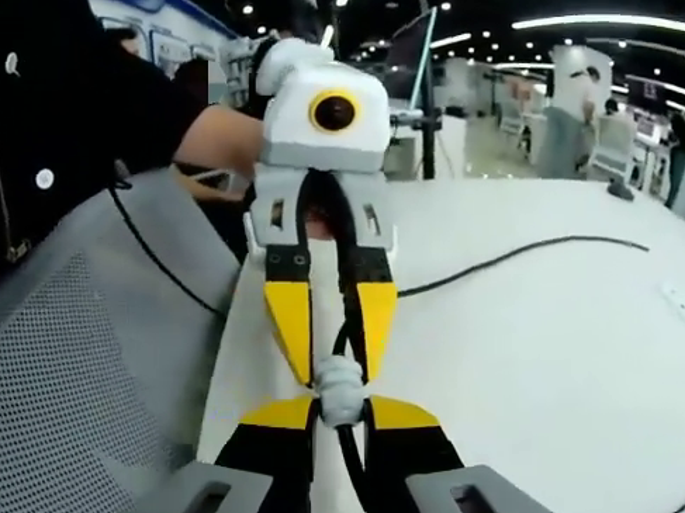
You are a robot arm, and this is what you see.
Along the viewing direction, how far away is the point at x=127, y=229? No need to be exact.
0.22 m.

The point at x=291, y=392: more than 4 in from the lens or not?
Yes.

